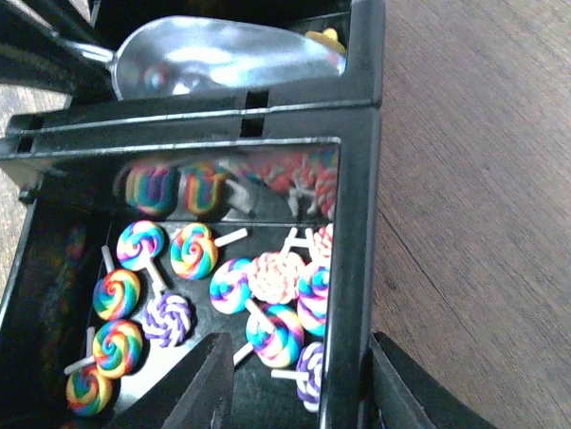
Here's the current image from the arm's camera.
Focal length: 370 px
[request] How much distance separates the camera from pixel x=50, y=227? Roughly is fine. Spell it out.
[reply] nineteen centimetres
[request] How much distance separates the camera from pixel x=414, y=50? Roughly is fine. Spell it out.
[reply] nineteen centimetres
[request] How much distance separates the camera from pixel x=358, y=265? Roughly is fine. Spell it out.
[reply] nine centimetres
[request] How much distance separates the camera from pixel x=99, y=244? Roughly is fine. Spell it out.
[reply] twenty-one centimetres
